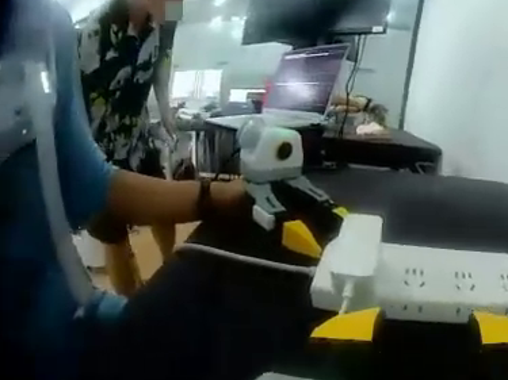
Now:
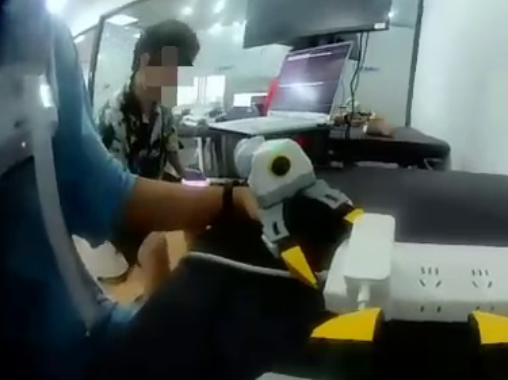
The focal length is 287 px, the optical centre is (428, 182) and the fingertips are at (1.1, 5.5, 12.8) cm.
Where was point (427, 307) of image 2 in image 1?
[409, 307]
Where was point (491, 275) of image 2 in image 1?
[473, 278]
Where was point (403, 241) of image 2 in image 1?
[389, 241]
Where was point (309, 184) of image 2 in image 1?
[294, 177]
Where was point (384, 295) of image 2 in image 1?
[369, 293]
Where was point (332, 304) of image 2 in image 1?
[319, 300]
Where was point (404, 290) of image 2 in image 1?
[388, 289]
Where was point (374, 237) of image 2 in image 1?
[361, 236]
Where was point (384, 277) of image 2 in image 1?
[368, 275]
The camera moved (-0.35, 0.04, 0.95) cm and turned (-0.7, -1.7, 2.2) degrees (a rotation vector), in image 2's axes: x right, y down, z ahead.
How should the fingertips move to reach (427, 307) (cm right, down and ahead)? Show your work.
In image 1: (409, 307)
Lens distortion: small
Corrected for the turn = (409, 307) rotated by (0.7, 1.7, -2.2) degrees = (422, 303)
Parallax in x = 422 - 427 = -5 px, too small to triangulate
Depth by eye ≈ 20.9 cm
Right of the camera ≈ -0.1 cm
Down from the camera ≈ 9.8 cm
Offset = (right, down, depth) - fingertips = (-0.1, 9.8, 20.9) - (1.1, 5.5, 12.8) = (-1.2, 4.3, 8.1) cm
Between the fingers? no
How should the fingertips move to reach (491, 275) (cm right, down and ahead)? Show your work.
In image 1: (473, 278)
Lens distortion: small
Corrected for the turn = (473, 278) rotated by (0.7, 1.7, -2.2) degrees = (485, 273)
Parallax in x = 485 - 491 = -6 px, too small to triangulate
Depth by eye ≈ 23.7 cm
Right of the camera ≈ 5.5 cm
Down from the camera ≈ 8.2 cm
Offset = (right, down, depth) - fingertips = (5.5, 8.2, 23.7) - (1.1, 5.5, 12.8) = (4.4, 2.7, 10.9) cm
Between the fingers? no
